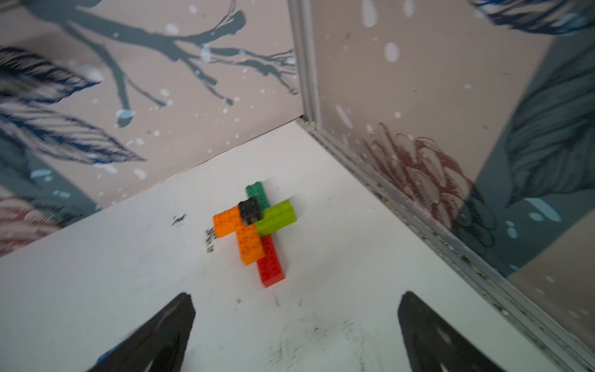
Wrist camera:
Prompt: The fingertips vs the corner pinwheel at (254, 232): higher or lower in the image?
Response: Lower

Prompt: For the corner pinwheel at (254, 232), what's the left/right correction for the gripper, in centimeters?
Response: Left 6.4 centimeters

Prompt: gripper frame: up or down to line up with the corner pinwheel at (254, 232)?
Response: Down

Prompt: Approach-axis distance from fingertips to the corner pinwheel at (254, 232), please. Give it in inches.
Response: About 7.4 inches

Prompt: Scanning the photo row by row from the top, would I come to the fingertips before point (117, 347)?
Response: Yes

